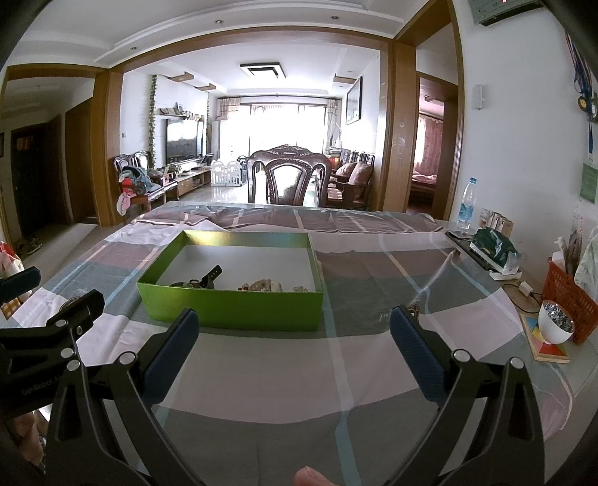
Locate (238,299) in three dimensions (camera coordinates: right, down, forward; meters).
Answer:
(-0.077, 0.076, 0.296)

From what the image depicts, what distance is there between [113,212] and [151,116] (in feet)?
6.051

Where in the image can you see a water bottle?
(467,204)

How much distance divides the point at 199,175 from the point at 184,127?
1172 mm

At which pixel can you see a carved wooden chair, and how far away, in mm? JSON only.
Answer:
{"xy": [288, 176], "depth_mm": 1192}

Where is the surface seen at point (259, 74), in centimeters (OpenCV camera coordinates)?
(-74.6, -346.9, 379.7)

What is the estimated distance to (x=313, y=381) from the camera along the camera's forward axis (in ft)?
0.816

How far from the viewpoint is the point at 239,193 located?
4289 millimetres

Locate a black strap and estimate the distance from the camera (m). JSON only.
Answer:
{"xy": [204, 280], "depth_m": 0.400}

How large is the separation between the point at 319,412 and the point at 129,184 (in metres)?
3.379

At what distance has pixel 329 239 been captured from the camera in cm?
61.1

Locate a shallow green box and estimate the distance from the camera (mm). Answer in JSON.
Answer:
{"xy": [232, 307], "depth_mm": 302}

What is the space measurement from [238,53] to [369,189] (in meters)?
3.013

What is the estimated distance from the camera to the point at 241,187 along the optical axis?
4800 mm

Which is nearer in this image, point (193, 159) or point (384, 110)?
point (384, 110)

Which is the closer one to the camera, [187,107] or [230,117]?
[187,107]

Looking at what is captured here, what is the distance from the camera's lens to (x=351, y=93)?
394.2 centimetres

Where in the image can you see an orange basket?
[568,295]

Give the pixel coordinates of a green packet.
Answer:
(493, 249)

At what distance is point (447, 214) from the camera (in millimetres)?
1146

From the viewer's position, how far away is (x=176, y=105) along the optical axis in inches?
143.96

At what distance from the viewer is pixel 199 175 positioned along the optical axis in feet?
14.921

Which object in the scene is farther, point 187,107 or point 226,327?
point 187,107
